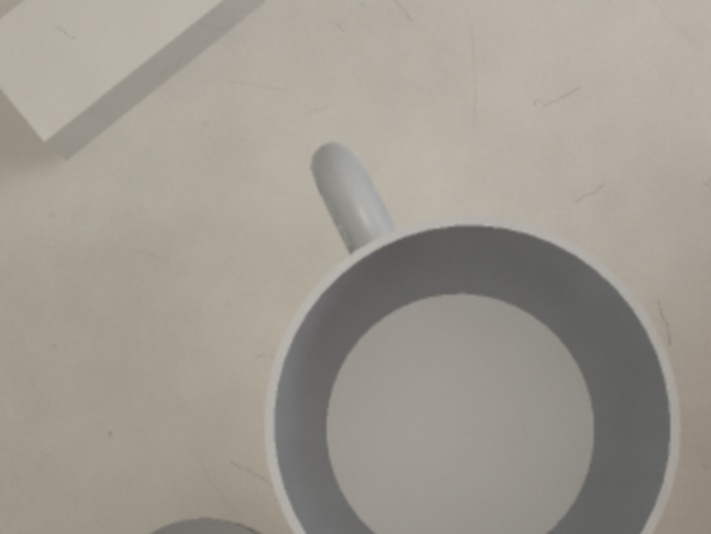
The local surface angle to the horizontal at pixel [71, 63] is 0°.
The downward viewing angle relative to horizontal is 81°.
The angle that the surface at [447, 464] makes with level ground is 0°.
